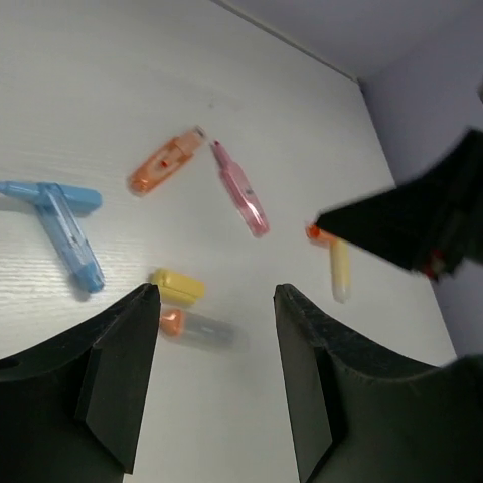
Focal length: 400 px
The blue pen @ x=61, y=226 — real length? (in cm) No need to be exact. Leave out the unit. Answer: 8
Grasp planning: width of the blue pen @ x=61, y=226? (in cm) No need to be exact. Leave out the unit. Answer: 2
